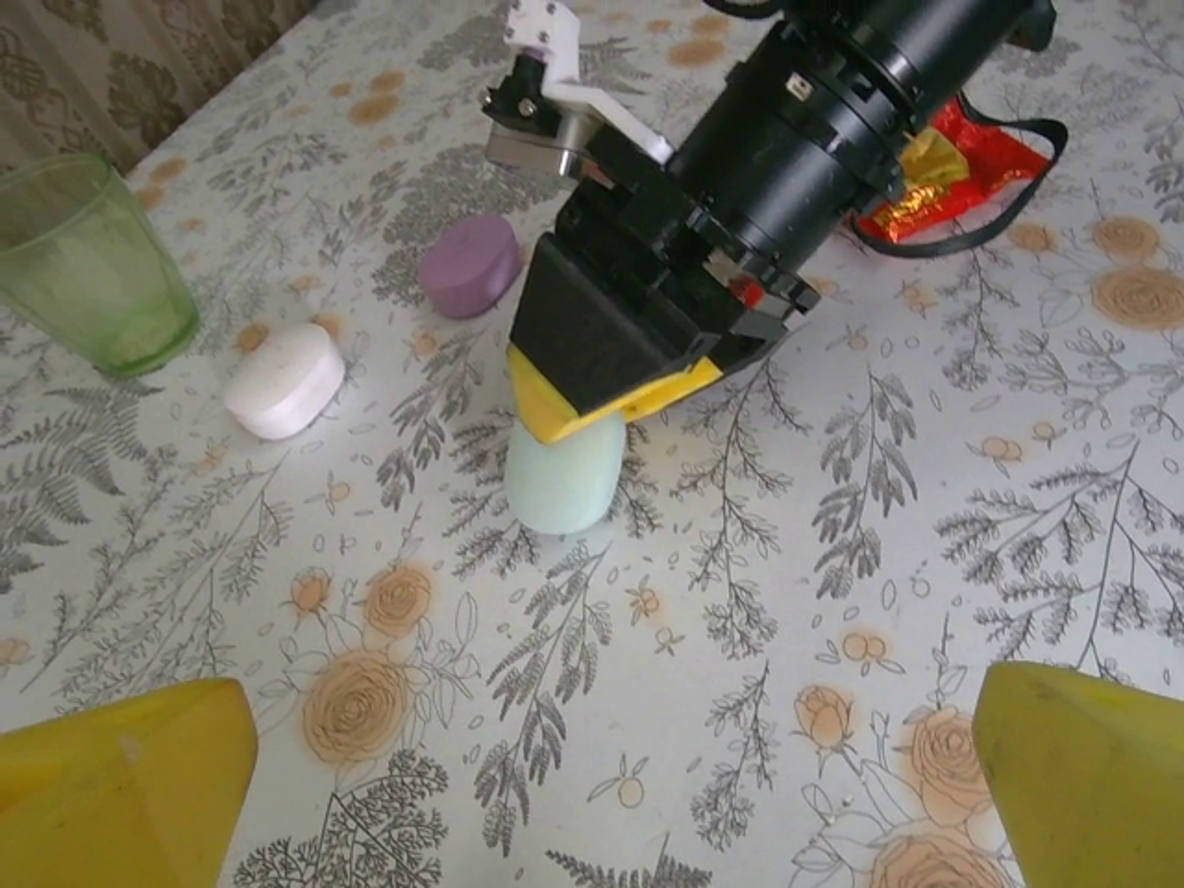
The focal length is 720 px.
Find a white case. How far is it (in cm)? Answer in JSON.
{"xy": [283, 382], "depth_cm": 33.1}
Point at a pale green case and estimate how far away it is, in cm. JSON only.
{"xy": [565, 481], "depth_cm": 26.9}
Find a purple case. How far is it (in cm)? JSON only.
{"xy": [468, 265], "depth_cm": 35.8}
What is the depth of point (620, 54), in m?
0.52
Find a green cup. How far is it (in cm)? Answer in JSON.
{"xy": [84, 259], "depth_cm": 33.4}
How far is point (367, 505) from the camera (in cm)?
31.1
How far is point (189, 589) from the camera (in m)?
0.30
